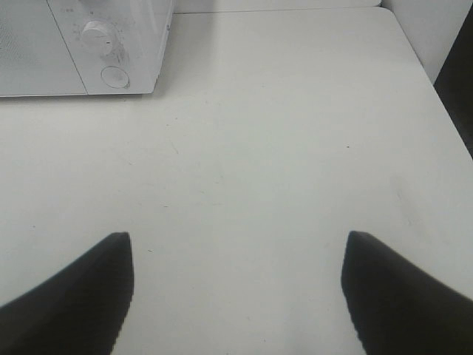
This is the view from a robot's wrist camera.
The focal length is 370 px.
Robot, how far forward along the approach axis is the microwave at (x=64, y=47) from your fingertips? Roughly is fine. 15 in more.
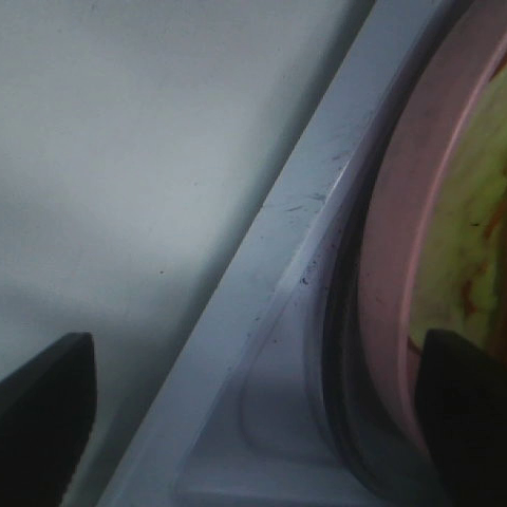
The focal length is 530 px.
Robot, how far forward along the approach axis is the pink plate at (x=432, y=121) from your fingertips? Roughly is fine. 2 in more.
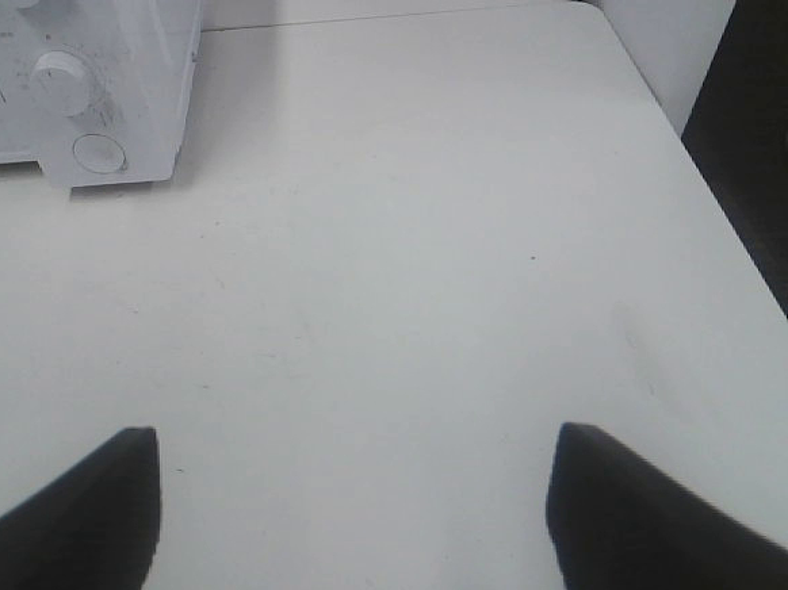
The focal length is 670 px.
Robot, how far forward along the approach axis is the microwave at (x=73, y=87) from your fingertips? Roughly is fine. 14 in more.
